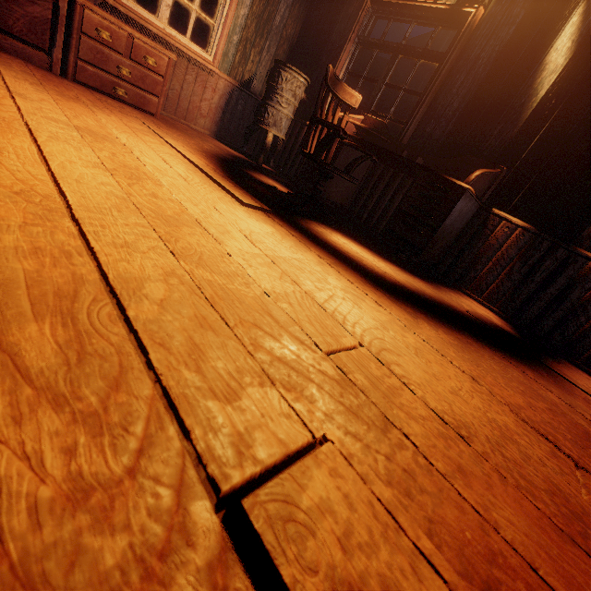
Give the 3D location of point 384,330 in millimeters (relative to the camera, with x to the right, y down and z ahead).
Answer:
(383, 149, 1270)

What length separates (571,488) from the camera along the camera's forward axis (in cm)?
90

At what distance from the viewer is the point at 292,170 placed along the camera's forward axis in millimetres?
4758

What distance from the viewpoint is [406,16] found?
357 centimetres

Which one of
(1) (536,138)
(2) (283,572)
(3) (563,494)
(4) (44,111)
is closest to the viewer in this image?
(2) (283,572)

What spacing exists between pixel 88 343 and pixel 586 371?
144 inches

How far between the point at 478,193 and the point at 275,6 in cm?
400

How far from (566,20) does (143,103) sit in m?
4.28

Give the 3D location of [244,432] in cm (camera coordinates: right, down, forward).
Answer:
(-9, 25, 54)

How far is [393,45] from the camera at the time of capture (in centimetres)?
364

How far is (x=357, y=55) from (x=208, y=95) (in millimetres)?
2195

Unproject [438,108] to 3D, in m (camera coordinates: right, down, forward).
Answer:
(1.63, -2.14, 3.38)

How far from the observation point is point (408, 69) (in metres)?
27.0

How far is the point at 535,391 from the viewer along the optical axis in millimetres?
1514

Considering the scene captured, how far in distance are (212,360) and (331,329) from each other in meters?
0.50

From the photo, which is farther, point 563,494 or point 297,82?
point 297,82

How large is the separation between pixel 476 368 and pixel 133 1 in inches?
195

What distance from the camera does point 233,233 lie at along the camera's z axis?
4.62ft

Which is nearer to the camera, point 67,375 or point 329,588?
point 329,588

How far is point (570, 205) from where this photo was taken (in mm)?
2682

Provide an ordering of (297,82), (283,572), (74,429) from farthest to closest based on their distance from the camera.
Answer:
1. (297,82)
2. (74,429)
3. (283,572)

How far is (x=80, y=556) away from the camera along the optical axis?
1.05 feet

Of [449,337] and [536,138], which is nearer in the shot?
[449,337]
